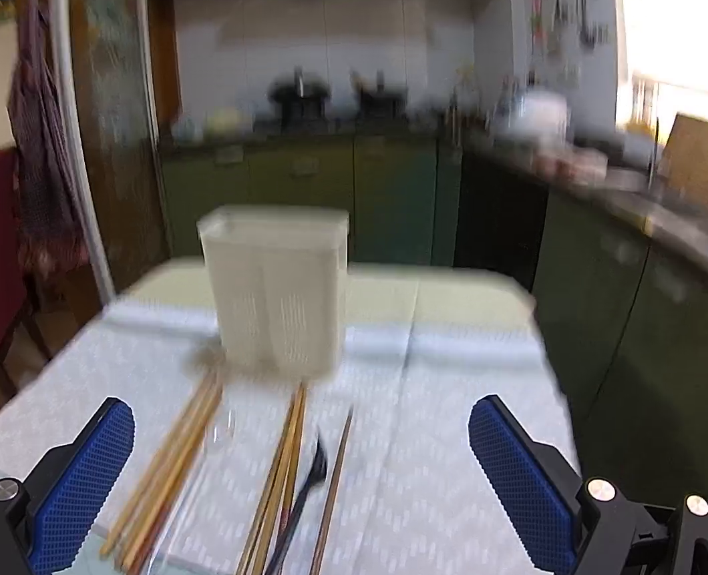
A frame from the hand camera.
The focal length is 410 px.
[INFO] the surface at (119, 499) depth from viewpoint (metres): 0.27
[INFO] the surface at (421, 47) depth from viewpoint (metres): 2.08
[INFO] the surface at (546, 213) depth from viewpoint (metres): 1.06
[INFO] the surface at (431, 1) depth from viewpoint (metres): 1.96
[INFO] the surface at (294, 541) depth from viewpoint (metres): 0.26
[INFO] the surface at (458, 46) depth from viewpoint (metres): 2.11
